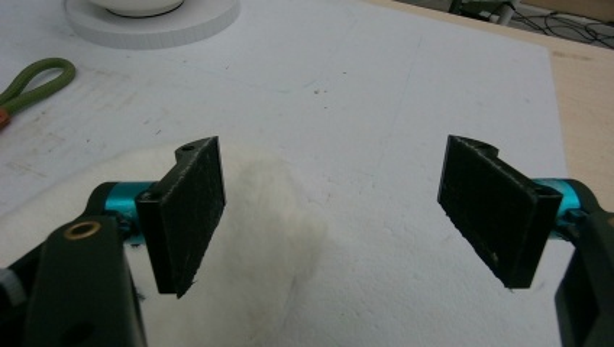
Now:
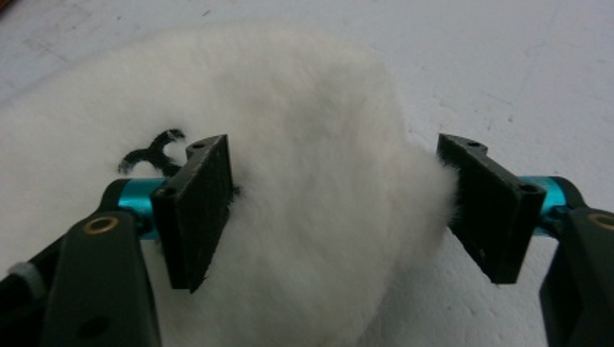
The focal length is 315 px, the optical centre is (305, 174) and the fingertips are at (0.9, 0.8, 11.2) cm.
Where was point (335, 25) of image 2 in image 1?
[253, 134]
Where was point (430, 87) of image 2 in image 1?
[320, 170]
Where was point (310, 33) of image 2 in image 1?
[236, 141]
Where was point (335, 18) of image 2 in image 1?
[253, 129]
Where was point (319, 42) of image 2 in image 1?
[243, 147]
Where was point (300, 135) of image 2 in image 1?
[231, 206]
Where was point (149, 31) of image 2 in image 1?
[114, 148]
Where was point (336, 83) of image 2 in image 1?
[253, 170]
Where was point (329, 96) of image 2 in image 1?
[249, 178]
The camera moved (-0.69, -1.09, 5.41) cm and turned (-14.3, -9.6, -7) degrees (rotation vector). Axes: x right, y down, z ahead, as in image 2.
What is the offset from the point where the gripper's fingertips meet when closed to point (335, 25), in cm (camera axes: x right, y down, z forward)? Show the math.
In image 1: (253, 134)
Lens distortion: small
Without the rotation = (253, 134) rotated by (14.3, 9.6, 7) degrees = (315, 48)
Shift in y = 48 - 25 = 23 px
Pixels from centre = 48 - 174 = -126 px
Depth = (focal length * move down - pixels from centre * move ahead) / shift = (315 * (-1.09) - (-126) * 5.41) / 23 = (-343.35 - (-681.66)) / 23 = 338.31 / 23 = 14.7 cm
Right of the camera = (x - centre x) * depth / focal length = (335 - 305) * 14.7 / 315 = 1.4 cm
Down from the camera = (y - centre y) * depth / focal length = (25 - 174) * 14.7 / 315 = -7.0 cm
Offset = (right, down, depth) - fingertips = (1.4, -7.0, 14.7) - (0.9, 0.8, 11.2) = (0.5, -7.8, 3.5) cm
Would the fingertips close on that exact spot? no
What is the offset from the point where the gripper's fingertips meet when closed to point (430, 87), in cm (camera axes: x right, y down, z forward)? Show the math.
In image 1: (320, 170)
Lens distortion: small
Without the rotation = (320, 170) rotated by (14.3, 9.6, 7) degrees = (381, 94)
Shift in x = 381 - 430 = -49 px
Pixels from centre = 381 - 305 = 76 px
Depth = (focal length * move right - pixels from centre * move ahead) / shift = (315 * (-0.69) - 76 * 5.41) / (-49) = (-217.35 - 411.16) / (-49) = -628.51 / (-49) = 12.8 cm
Right of the camera = (x - centre x) * depth / focal length = (430 - 305) * 12.8 / 315 = 5.1 cm
Down from the camera = (y - centre y) * depth / focal length = (87 - 174) * 12.8 / 315 = -3.5 cm
Offset = (right, down, depth) - fingertips = (5.1, -3.5, 12.8) - (0.9, 0.8, 11.2) = (4.2, -4.3, 1.6) cm
Would the fingertips close on that exact spot? no
